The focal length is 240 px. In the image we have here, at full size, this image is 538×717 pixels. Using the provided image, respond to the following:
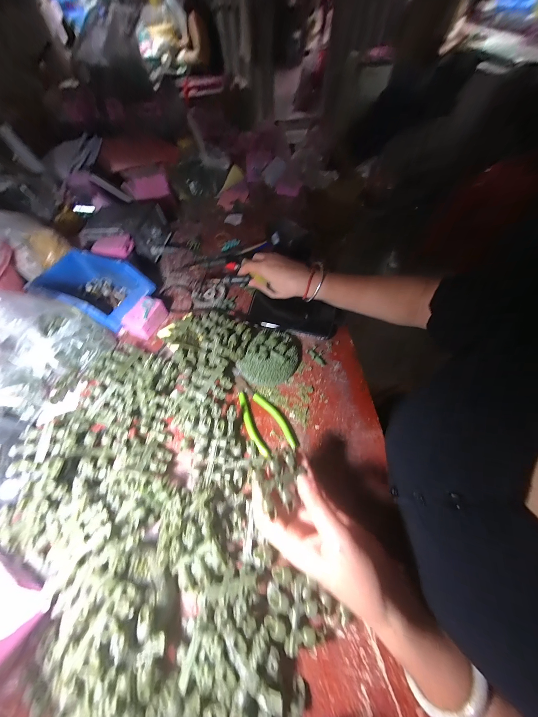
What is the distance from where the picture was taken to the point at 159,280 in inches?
22.37

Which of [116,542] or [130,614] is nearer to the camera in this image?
[130,614]

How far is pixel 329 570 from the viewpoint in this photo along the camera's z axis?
19.5cm

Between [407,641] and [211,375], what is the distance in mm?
333

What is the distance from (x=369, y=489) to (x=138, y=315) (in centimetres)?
45.9

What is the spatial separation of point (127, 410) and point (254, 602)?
10.71 inches

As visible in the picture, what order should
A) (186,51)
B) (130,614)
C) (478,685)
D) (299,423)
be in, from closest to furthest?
(478,685) < (130,614) < (299,423) < (186,51)

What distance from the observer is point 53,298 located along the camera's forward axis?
1.374 ft

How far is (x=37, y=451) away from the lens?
32.9cm

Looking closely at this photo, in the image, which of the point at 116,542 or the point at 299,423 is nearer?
the point at 116,542

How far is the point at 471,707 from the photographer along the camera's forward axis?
0.179 meters

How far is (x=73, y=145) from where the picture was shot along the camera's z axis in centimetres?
61.8

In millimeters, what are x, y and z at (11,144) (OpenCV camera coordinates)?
(-601, -498, 562)

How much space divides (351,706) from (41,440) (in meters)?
0.462

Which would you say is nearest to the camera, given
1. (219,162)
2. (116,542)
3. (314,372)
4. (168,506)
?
(116,542)

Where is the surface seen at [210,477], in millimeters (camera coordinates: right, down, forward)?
(-77, 155, 316)

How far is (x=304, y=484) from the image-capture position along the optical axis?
0.792ft

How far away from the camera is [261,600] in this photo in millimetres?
258

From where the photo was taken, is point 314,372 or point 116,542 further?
point 314,372

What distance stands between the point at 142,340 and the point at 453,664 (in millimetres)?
537

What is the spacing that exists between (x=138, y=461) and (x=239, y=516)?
5.70 inches

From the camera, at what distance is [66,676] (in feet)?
0.639

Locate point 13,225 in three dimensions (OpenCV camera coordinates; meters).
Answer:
(-0.503, -0.263, 0.475)
